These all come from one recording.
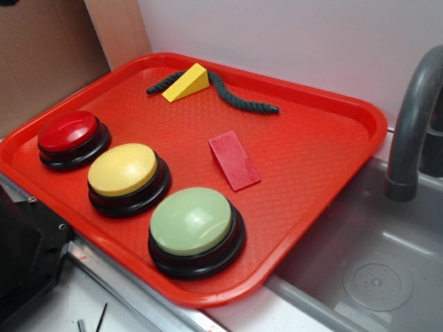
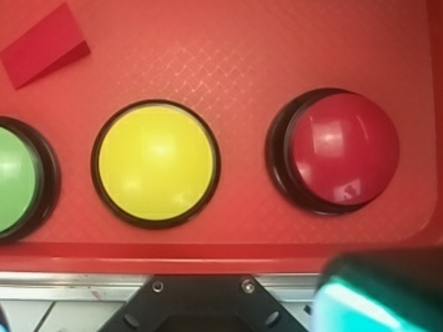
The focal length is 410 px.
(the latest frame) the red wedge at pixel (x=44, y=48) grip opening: 3.4 cm
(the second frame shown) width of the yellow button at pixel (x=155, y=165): 8.1 cm
